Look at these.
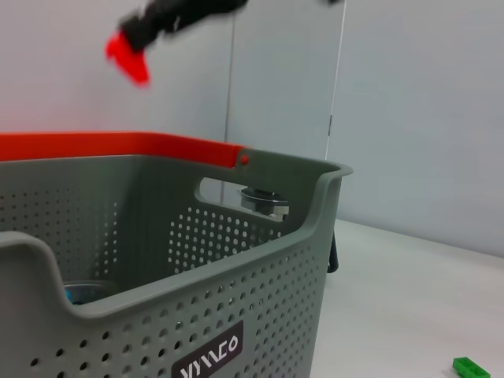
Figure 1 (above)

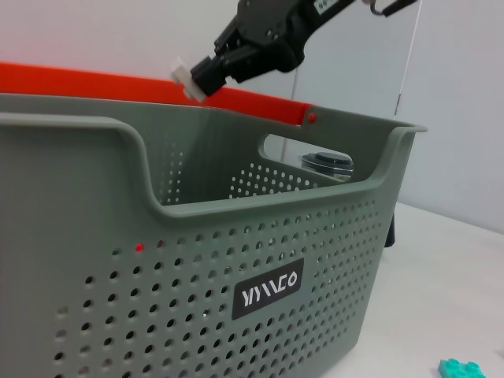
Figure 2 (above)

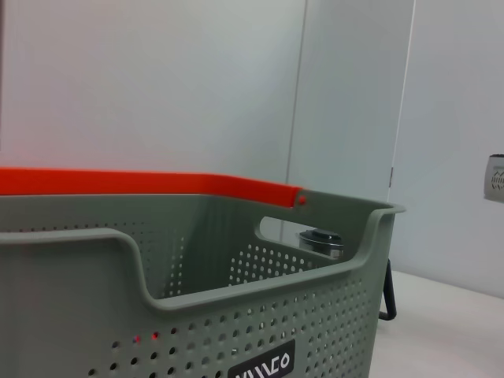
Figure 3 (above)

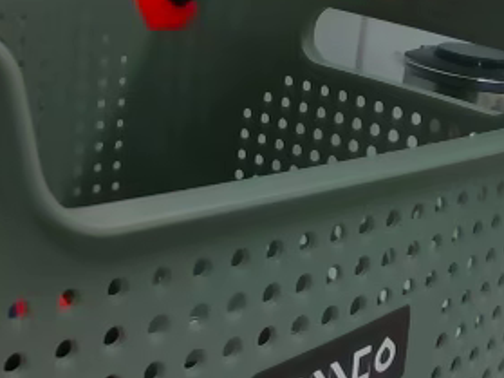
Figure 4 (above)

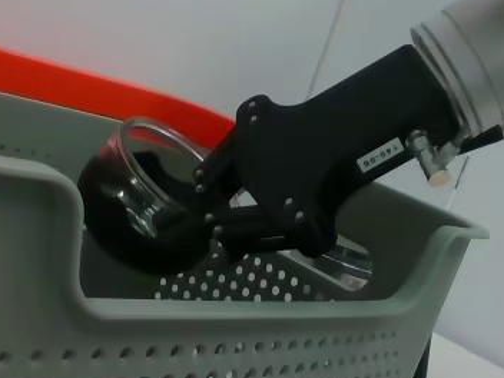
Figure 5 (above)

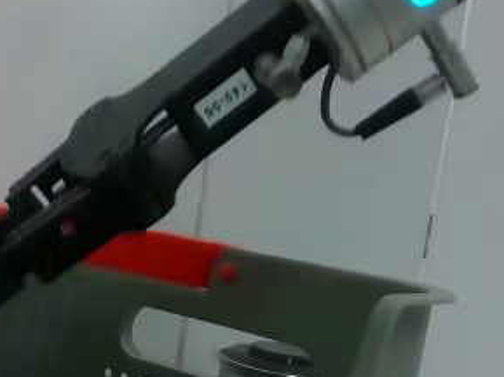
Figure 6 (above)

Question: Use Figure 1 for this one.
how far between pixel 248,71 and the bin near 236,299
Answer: ~46.8 cm

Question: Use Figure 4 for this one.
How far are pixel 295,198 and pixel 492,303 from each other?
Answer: ~11.4 cm

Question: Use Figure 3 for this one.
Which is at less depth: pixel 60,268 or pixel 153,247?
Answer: pixel 60,268

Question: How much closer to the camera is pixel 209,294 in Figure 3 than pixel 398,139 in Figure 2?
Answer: 7.8 cm

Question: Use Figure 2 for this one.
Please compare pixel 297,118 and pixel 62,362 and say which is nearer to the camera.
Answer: pixel 62,362

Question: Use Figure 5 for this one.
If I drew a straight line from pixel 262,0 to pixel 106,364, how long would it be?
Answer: ~43.2 cm

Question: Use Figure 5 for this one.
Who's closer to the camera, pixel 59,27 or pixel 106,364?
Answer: pixel 106,364

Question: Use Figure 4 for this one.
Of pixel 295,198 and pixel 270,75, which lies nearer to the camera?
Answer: pixel 295,198

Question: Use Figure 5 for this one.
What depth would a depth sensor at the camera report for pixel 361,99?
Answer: ~37.7 cm

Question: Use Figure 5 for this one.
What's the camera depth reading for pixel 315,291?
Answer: ~50.8 cm

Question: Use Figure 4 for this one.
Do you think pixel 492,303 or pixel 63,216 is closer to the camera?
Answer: pixel 63,216

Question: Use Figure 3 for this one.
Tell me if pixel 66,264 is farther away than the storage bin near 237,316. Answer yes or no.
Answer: no

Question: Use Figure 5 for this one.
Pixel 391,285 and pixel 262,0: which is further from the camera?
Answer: pixel 262,0

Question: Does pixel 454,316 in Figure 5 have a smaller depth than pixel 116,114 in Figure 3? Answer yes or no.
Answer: no

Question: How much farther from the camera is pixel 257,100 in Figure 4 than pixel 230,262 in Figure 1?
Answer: 25.9 cm

